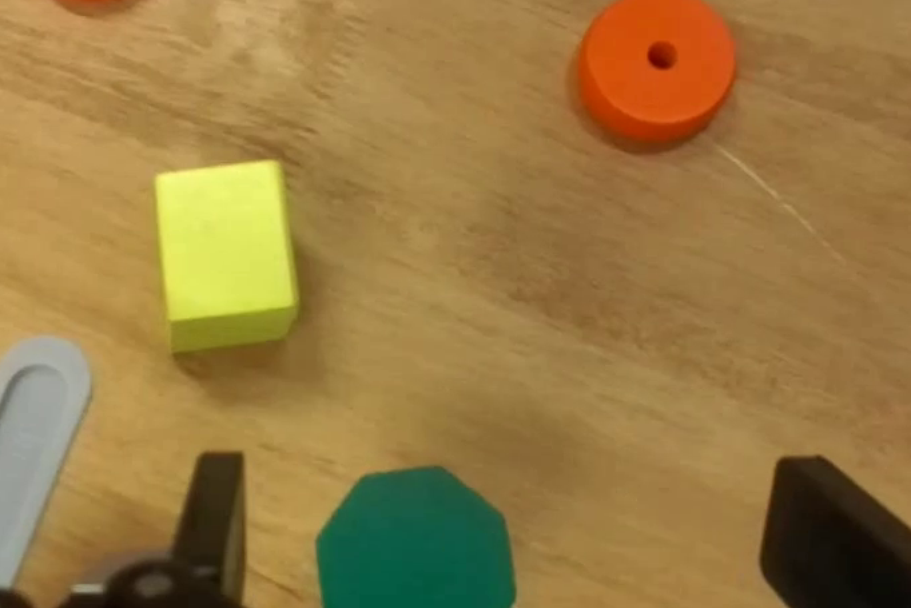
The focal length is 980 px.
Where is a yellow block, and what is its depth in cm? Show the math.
Position in the image: (225, 234)
Endpoints: (162, 263), (292, 248)
Span in the image = √((292 - 162)² + (263 - 248)²) = 131 px
Physical span ≈ 2.8 cm
Depth = focal length × physical span / span in the image = 980 × 2.8 / 131 = 20.9 cm
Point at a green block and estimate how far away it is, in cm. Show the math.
Position in the image: (414, 548)
Endpoints: (320, 581), (511, 557)
Span in the image = √((511 - 320)² + (581 - 557)²) = 193 px
Physical span ≈ 3.7 cm
Depth = focal length × physical span / span in the image = 980 × 3.7 / 193 = 18.8 cm
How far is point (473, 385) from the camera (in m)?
0.232
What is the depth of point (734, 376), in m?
0.230
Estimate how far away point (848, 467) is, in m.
0.225
